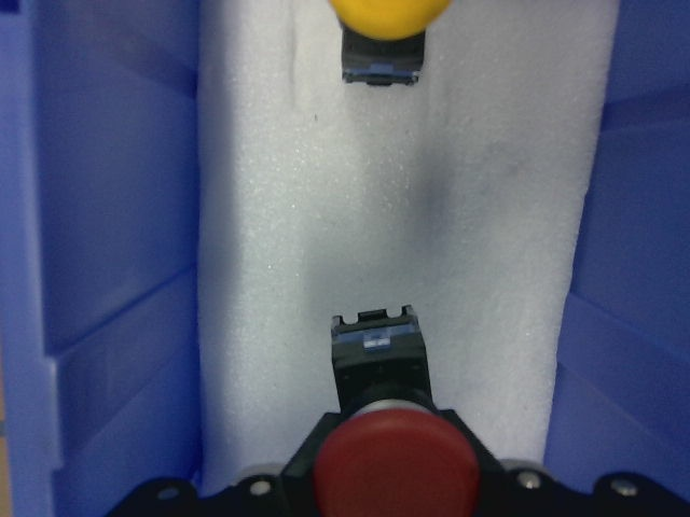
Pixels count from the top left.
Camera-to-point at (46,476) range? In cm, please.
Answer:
about 12.4 centimeters
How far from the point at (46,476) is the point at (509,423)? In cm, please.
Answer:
about 18.9 centimeters
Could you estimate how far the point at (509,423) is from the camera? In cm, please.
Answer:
about 23.5 centimeters
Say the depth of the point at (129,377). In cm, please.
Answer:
about 16.3 centimeters
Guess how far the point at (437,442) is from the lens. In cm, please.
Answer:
about 11.2 centimeters
